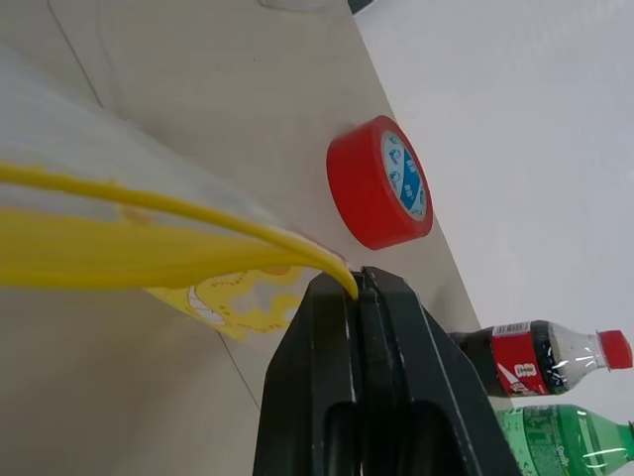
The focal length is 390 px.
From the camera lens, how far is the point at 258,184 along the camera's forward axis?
0.841ft

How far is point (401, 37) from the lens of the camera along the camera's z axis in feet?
2.103

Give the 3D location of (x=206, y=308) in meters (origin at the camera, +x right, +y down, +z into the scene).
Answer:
(-0.045, 0.031, 0.170)

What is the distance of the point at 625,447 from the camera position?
30.1cm

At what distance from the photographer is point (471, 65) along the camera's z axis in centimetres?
60.5

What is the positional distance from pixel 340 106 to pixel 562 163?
390 millimetres

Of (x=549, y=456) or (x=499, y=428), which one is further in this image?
(x=549, y=456)

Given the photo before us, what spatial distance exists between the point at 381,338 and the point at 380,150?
0.280 meters

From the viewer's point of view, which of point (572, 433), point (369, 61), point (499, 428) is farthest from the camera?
point (369, 61)

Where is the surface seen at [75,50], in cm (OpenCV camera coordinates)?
(-10.8, -8.7, 17.7)

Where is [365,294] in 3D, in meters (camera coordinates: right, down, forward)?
(0.010, 0.010, 0.073)

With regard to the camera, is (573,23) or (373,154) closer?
(373,154)

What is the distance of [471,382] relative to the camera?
61 millimetres

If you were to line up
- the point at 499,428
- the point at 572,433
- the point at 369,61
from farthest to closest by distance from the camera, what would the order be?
the point at 369,61
the point at 572,433
the point at 499,428

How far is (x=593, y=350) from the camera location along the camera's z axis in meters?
0.301

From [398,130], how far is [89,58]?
268mm

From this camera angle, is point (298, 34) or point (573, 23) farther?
point (573, 23)

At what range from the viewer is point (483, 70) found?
59.9cm

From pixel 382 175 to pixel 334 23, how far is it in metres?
0.231

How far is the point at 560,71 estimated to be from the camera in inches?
21.72

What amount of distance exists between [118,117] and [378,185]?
200mm

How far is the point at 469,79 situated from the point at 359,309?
64.8cm

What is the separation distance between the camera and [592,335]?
1.023 feet
